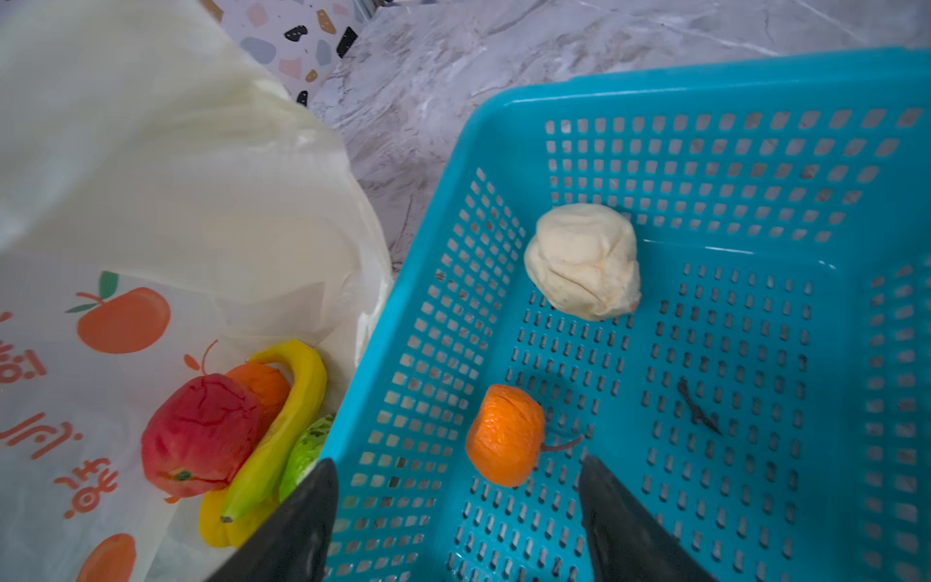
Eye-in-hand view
To be horizontally centred in the wrist-camera photo, does the teal basket at x=764, y=164 need to move right or left? -> left
Imagine someone sliding the yellow banana at x=257, y=479 over to the teal basket at x=764, y=164. Right or left, in the image? -> right
Which way in the image should the gripper move, vertically, to back off from the teal basket at x=764, y=164? Reply with up or down. -> down
In this view, are the fingertips located to the right of the small orange at x=260, y=379? Answer yes or no. -> yes
If the teal basket at x=764, y=164 stays put, does the small orange at x=260, y=379 need a nudge closer to the camera or farther from the camera to meet it? -> closer
